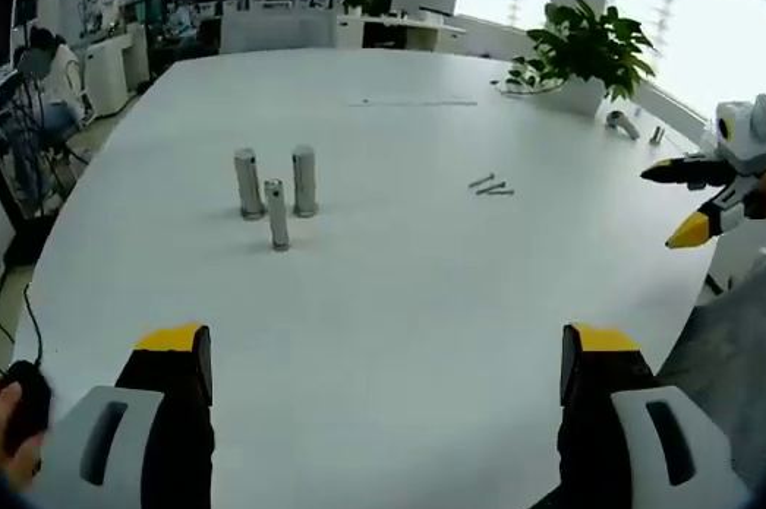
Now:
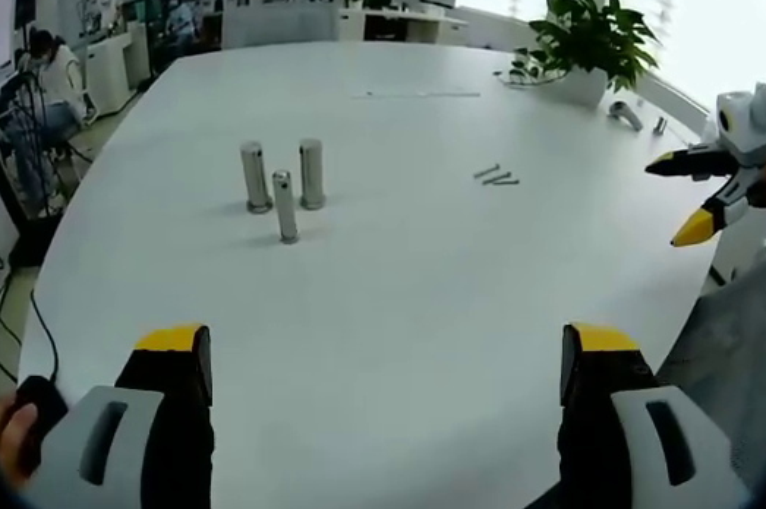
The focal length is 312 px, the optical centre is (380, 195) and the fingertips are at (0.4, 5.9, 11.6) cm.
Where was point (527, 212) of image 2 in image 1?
[523, 223]
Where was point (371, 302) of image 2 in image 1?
[362, 307]
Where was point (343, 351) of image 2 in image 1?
[335, 353]
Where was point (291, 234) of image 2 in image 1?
[283, 242]
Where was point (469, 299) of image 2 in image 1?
[462, 306]
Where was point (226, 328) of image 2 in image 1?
[221, 329]
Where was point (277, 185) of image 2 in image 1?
[269, 192]
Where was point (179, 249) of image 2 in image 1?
[175, 252]
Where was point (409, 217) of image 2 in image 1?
[402, 225]
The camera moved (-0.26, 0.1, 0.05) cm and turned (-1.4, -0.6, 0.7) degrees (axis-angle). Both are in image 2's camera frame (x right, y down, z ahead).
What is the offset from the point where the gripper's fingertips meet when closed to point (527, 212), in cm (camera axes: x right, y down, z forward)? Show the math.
In image 1: (523, 223)
Lens distortion: small
Without the rotation = (523, 223) rotated by (1.4, 0.6, -0.7) degrees = (527, 214)
Parallax in y = 214 - 212 = 2 px, too small to triangulate
Depth by eye ~ 31.3 cm
Right of the camera ~ 16.1 cm
Down from the camera ~ 1.9 cm
Offset = (right, down, depth) - fingertips = (16.1, 1.9, 31.3) - (0.4, 5.9, 11.6) = (15.7, -4.0, 19.7) cm
Would closing now pinch that exact spot? no
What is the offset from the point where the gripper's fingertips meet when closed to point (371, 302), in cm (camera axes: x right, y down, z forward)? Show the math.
In image 1: (362, 307)
Lens distortion: small
Without the rotation = (362, 307) rotated by (1.4, 0.6, -0.7) degrees = (367, 299)
Parallax in x = 367 - 371 = -4 px, too small to triangulate
Depth by eye ~ 21.4 cm
Right of the camera ~ -0.6 cm
Down from the camera ~ 7.6 cm
Offset = (right, down, depth) - fingertips = (-0.6, 7.6, 21.4) - (0.4, 5.9, 11.6) = (-1.0, 1.7, 9.8) cm
Would closing now pinch that exact spot? no
